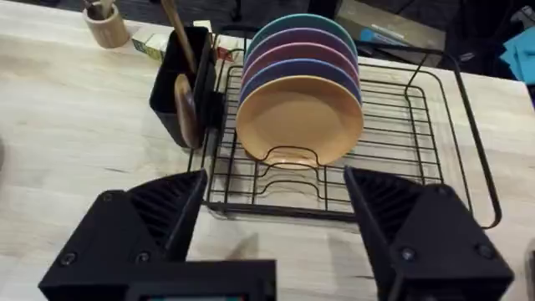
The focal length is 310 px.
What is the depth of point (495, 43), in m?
1.95
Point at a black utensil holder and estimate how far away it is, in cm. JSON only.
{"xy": [173, 67], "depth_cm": 44.3}
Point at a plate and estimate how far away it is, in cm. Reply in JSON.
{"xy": [294, 50], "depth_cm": 38.5}
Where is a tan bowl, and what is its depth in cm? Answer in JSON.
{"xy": [299, 112], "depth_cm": 42.8}
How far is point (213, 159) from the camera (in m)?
0.49
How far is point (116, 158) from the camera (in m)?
0.48
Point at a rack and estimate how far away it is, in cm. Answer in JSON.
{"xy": [407, 147], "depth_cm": 54.1}
